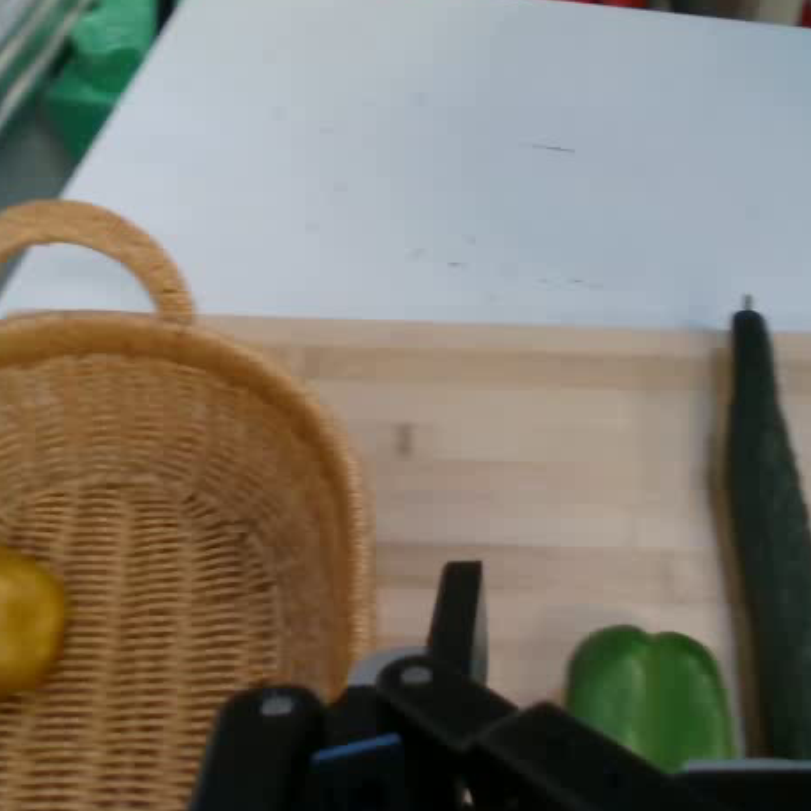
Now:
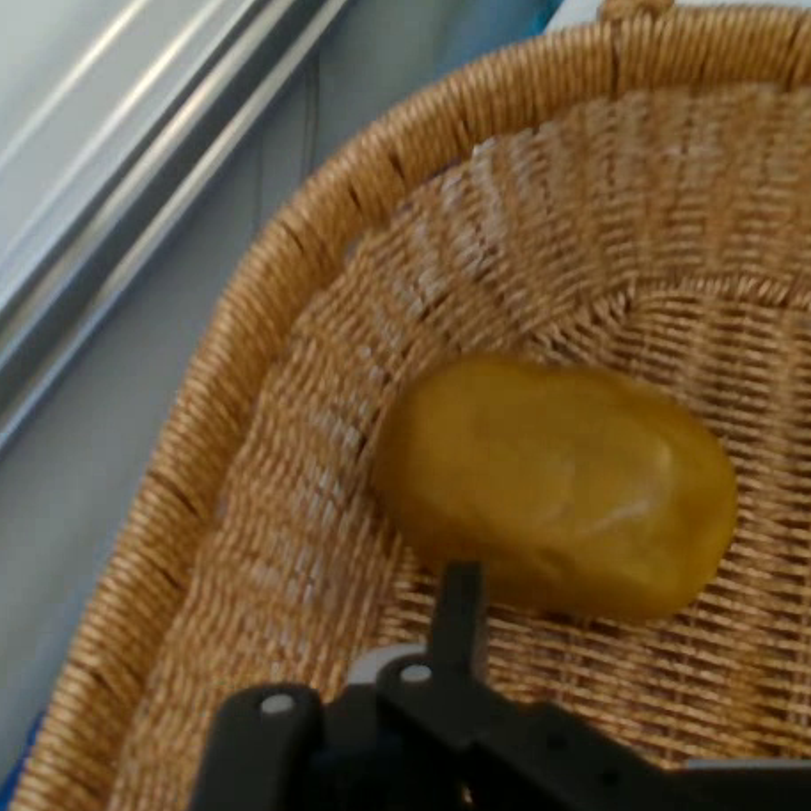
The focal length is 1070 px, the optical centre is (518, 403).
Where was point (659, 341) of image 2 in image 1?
[40, 524]
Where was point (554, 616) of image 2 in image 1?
out of view
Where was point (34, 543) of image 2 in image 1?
out of view
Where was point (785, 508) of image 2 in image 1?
[125, 607]
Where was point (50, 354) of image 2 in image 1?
out of view
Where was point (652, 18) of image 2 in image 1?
out of view
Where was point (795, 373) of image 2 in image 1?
[131, 525]
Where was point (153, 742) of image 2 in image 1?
out of view
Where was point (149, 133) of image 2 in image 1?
out of view
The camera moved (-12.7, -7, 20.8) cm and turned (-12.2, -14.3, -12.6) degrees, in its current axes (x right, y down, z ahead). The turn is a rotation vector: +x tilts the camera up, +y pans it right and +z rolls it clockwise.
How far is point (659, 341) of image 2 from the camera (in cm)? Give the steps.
In image 1: (40, 524)
Lens distortion: small
Corrected for the turn = (40, 524) rotated by (12.2, 14.3, 12.6) degrees = (341, 223)
Parallax in x = 341 - 659 = -318 px
Pixels from centre = 341 - 518 = -177 px
Depth = (focal length × move right - pixels from centre × move ahead) / parallax = (1070 × (-12.7) - (-177) × 20.8) / (-318) = (-13589 - (-3681.6)) / (-318) = -9907.4 / (-318) = 31.2 cm
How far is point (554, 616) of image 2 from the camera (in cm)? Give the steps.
In image 1: out of view, so can't triangulate
Depth by eye ≈ 29.0 cm
